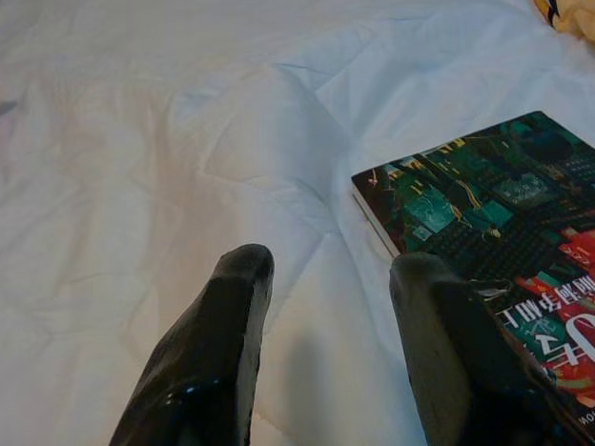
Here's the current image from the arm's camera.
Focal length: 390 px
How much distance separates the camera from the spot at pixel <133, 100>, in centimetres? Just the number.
35.8

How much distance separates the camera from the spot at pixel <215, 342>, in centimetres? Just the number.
6.3

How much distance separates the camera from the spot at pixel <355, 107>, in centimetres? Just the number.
29.6

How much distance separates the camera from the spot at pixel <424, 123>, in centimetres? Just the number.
27.5

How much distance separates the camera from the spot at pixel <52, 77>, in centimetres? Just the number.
41.7

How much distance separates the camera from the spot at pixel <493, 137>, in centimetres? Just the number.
25.1

